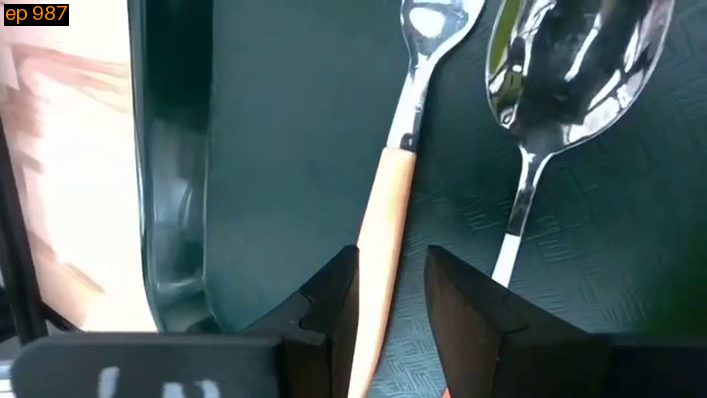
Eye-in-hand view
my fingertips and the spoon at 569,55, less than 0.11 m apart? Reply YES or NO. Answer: YES
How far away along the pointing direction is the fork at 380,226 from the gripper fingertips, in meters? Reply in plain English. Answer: The remaining forward travel before the fingers are even with the fork at 380,226 is 0.011 m.
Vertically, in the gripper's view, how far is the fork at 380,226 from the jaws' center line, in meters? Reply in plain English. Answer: Looking through the wrist camera, the vertical separation between the gripper's forward line and the fork at 380,226 is 0.007 m up.
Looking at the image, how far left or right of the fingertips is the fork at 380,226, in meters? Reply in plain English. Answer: To line the gripper up with the fork at 380,226, it needs to move 0.002 m to the left.
